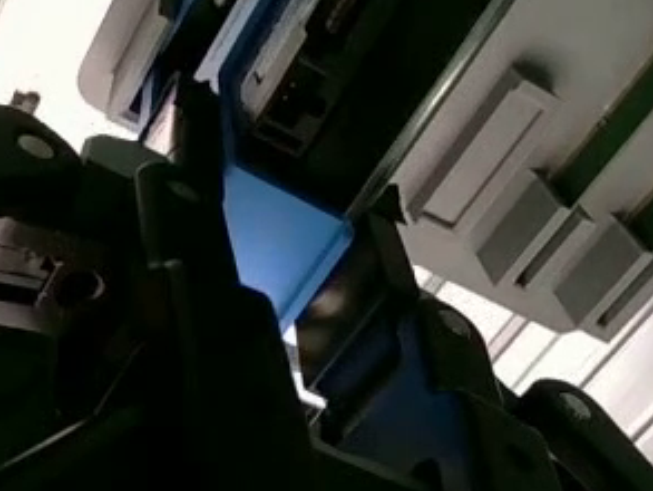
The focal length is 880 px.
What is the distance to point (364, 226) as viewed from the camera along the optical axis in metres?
0.137

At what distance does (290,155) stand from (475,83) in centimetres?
16.2

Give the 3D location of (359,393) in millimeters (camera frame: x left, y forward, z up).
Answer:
(-4, 126, -21)

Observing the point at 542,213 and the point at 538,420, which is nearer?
the point at 538,420

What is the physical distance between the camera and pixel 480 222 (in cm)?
30.5

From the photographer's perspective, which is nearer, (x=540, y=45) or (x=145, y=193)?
(x=145, y=193)

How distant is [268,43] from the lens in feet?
0.444

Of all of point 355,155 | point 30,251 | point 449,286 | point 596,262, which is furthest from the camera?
point 449,286

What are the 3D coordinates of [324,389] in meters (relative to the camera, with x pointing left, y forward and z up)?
(0.001, 0.135, -0.022)

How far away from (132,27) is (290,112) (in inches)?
5.71

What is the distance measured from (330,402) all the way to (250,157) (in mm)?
38

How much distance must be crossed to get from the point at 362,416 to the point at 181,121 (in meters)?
0.051

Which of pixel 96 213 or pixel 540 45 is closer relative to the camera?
pixel 96 213

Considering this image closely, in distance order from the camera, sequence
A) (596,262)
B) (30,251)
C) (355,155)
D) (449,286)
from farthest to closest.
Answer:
(449,286) → (596,262) → (355,155) → (30,251)

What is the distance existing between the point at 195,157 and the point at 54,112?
0.564 feet

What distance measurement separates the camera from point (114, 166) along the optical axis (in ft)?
0.380

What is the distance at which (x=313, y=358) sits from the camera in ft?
0.458

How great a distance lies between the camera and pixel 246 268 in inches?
5.30

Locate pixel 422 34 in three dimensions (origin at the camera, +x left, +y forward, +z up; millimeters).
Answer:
(-13, 129, 30)

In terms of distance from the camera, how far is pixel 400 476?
0.309 ft

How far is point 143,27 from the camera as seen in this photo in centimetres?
25.6

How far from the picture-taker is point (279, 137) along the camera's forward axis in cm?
13.4

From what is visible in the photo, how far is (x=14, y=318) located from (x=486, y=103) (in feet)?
0.683
